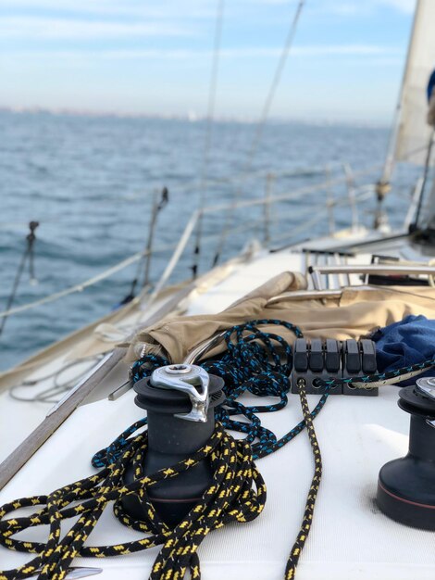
1. What would the black winch at <176, 436> measure tip to tip in mm? A rough figure will do. Don't use digits.
one hundred fifty-five millimetres
